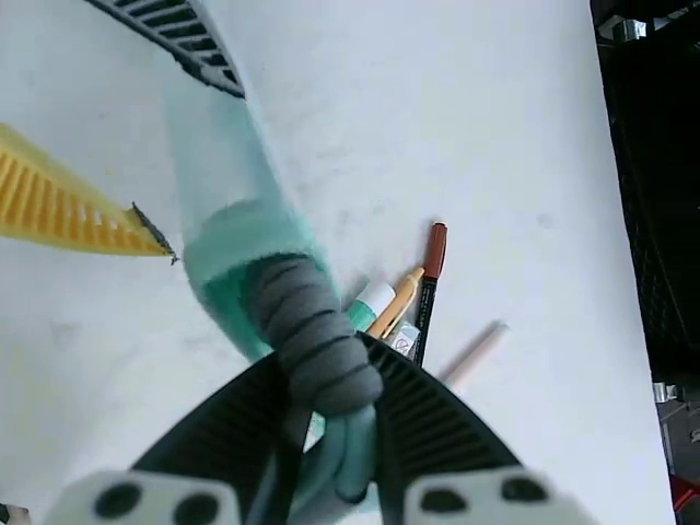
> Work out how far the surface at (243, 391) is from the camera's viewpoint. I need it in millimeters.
The depth is 105 mm.
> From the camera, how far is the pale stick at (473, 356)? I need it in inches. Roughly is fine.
I'd say 15 in.
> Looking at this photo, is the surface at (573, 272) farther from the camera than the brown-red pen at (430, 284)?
Yes
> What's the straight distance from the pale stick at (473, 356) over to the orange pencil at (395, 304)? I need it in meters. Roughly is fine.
They're about 0.08 m apart.
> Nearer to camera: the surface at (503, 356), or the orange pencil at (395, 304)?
Looks like the orange pencil at (395, 304).
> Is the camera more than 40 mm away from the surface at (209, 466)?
Yes
